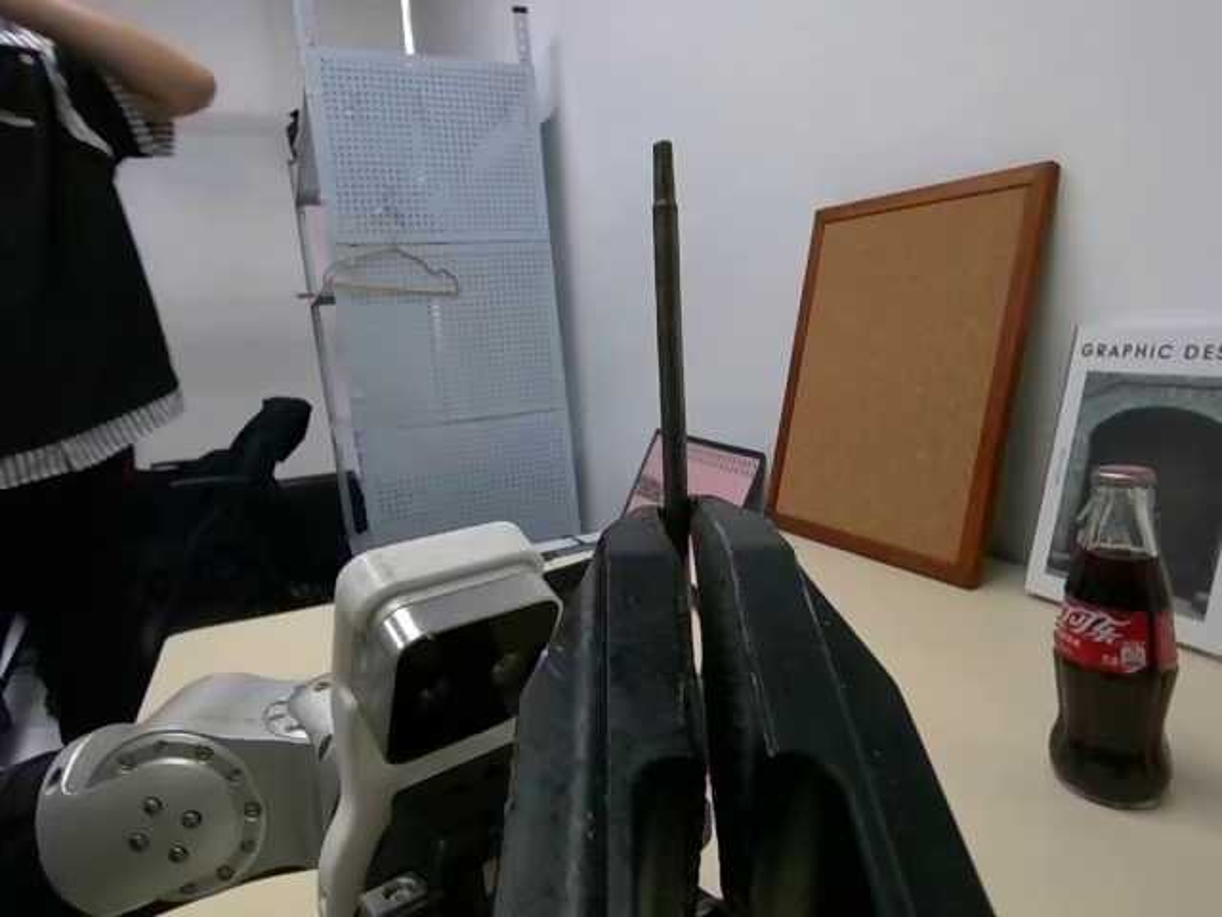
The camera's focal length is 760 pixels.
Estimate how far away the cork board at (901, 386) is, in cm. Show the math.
Physical size ≈ 37.3 cm
Endpoints: (870, 557), (938, 187)
Size in pixels = √((938 - 870)² + (557 - 187)²) = 376 px
Distance from the camera = focal length · physical size / size in pixels = 760 · 37.3 / 376 = 75.4 cm
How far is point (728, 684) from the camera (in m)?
0.068
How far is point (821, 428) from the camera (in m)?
0.832
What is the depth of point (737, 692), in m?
0.066
